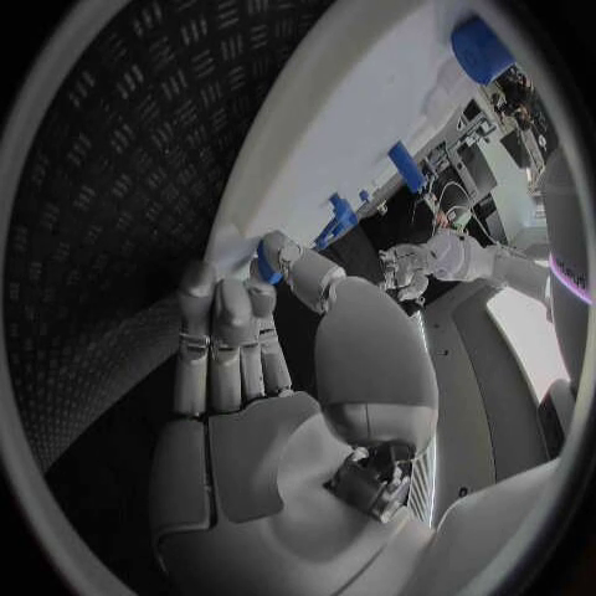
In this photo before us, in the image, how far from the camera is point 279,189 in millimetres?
61

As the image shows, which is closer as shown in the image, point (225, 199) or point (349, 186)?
point (225, 199)

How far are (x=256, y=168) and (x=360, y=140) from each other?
54mm

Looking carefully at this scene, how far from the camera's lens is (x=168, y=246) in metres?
0.063

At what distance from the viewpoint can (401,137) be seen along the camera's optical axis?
0.093 meters

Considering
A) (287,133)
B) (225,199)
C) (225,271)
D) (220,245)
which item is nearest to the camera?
(287,133)

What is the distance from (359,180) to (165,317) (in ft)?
0.614

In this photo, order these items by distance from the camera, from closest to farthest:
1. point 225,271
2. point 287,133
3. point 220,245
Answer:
point 287,133, point 220,245, point 225,271

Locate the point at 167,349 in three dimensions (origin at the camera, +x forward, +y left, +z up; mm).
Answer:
(157, 145, -47)

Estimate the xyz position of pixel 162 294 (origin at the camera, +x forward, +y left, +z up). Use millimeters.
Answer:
(84, 80, 2)

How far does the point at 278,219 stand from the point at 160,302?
0.280 feet

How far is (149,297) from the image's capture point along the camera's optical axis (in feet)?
0.246

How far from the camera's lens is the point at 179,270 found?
84 mm

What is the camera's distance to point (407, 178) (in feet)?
0.341

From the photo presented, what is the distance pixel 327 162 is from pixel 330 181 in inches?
1.01

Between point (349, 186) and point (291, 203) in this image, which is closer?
point (291, 203)

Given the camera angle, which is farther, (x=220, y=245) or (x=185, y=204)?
(x=220, y=245)

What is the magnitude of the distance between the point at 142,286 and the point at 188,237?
32mm

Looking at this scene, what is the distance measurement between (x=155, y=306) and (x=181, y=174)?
75 millimetres

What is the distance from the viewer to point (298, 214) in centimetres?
10.1

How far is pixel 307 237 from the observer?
207 mm

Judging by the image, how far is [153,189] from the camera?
0.039m

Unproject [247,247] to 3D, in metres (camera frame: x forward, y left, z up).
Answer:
(0.112, 0.031, 0.028)
